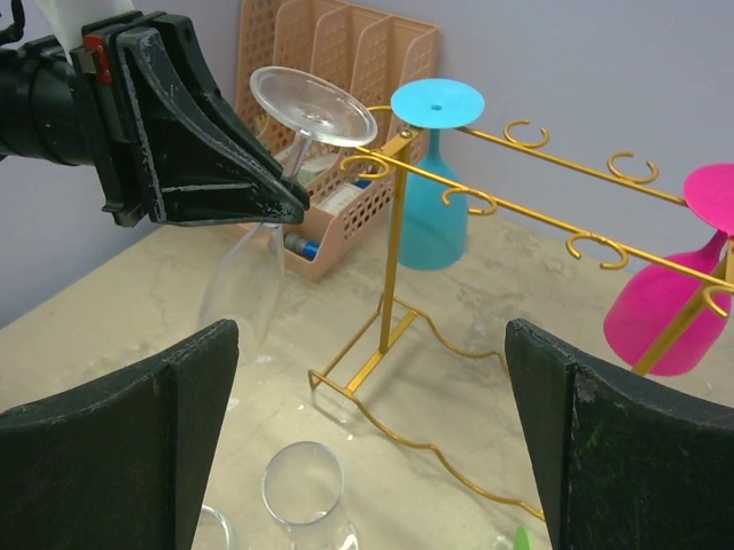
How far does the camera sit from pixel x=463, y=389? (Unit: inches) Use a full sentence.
The camera sees pixel x=463, y=389 at a depth of 22.4 in.
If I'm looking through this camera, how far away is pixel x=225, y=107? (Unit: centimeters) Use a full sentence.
Along the camera's viewing axis, pixel x=225, y=107 is 25.8 cm out.
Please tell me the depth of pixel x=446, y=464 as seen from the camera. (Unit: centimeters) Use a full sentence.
The camera sees pixel x=446, y=464 at a depth of 50.0 cm.
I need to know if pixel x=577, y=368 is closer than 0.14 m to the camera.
yes
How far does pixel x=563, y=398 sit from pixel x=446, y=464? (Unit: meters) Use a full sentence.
A string stretched from pixel x=446, y=464 to pixel x=563, y=398 would measure 0.435 m.
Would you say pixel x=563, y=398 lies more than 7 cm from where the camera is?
yes
